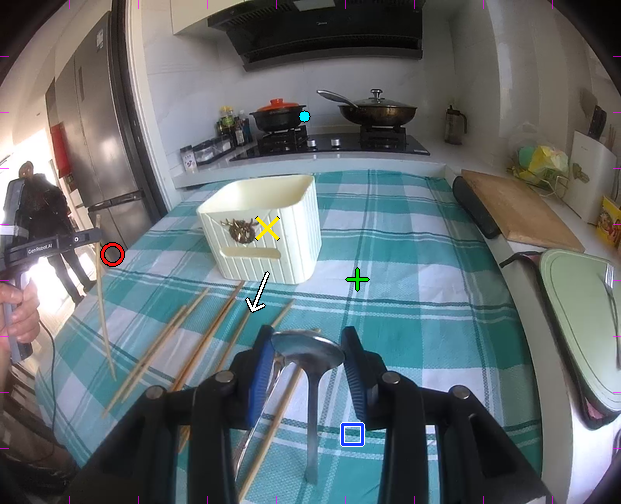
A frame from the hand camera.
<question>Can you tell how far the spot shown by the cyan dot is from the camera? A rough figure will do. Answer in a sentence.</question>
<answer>The depth is 108cm.</answer>
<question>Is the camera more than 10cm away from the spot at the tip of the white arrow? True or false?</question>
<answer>true</answer>
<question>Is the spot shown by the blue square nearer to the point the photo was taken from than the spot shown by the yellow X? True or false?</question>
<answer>true</answer>
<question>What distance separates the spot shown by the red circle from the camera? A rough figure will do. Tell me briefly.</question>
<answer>132cm.</answer>
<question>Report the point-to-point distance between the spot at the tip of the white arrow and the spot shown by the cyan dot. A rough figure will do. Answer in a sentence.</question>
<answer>It comes to 116cm.</answer>
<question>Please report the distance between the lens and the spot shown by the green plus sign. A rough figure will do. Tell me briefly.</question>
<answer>Roughly 34cm.</answer>
